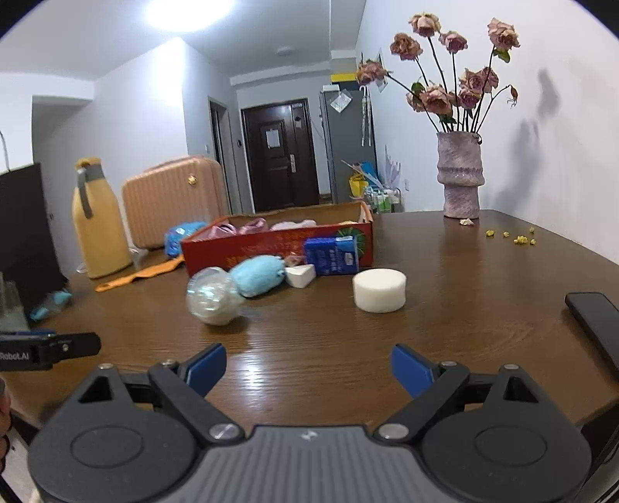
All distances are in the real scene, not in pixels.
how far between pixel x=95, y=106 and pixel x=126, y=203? 3.29 metres.
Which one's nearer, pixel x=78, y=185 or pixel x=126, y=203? Pixel x=78, y=185.
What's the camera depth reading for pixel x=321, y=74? 4.02 metres.
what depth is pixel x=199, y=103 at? 2.81 metres.
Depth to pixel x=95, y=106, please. 2.32 metres.
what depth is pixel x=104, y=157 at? 2.57 metres.
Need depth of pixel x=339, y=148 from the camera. 3.00 metres.
